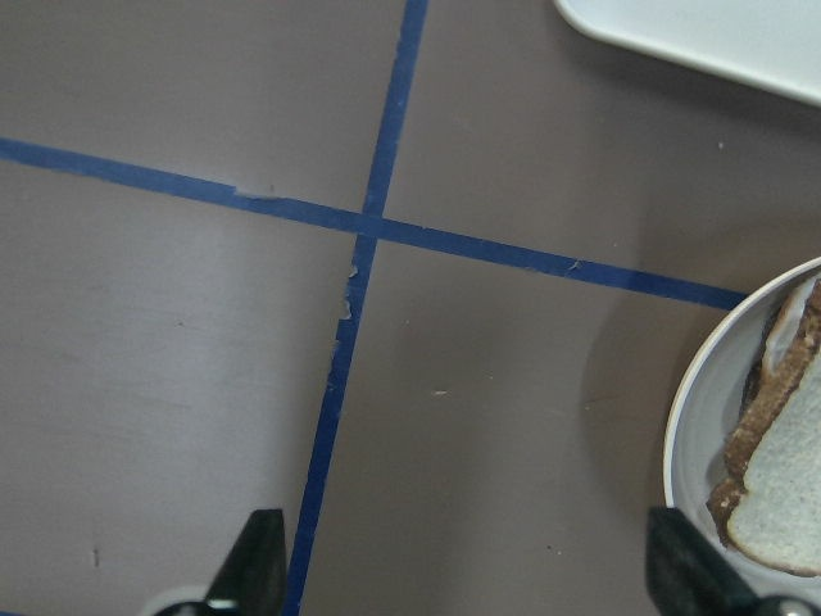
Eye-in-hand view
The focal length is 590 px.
the bread at (765,507) fingertip range: 19.9cm
